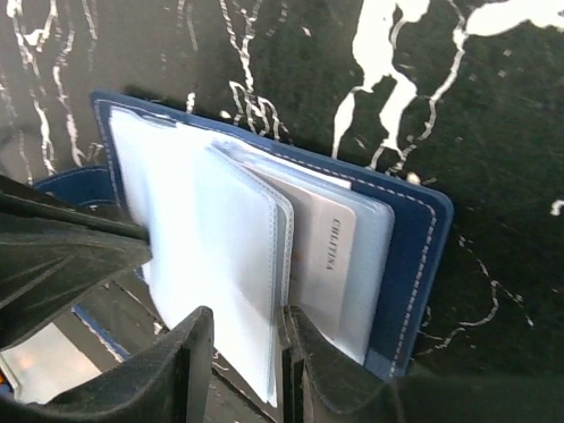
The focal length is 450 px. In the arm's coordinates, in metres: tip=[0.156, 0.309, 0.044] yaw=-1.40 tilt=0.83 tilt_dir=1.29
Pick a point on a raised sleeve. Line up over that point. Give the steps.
Raised sleeve: at (233, 236)
Where the gripper would land: (263, 300)
Gap right in the picture ≈ -0.016 m
Gap up in the picture ≈ 0.019 m
Picture right, in the arm's axes = (cos(yaw), sin(yaw)) = (cos(-1.40), sin(-1.40)) = (0.170, -0.985)
Picture up, in the arm's axes = (-sin(yaw), cos(yaw)) = (0.985, 0.170)
Move = gap right × picture right + gap up × picture up = -0.016 × (0.170, -0.985) + 0.019 × (0.985, 0.170) = (0.016, 0.019) m
Target = tip + move = (0.156, 0.309) + (0.016, 0.019) = (0.172, 0.328) m
Distance to move = √(0.016² + 0.019²) = 0.025 m
Lined up to begin with (within 0.02 m)? 0.025 ≥ 0.02, so no
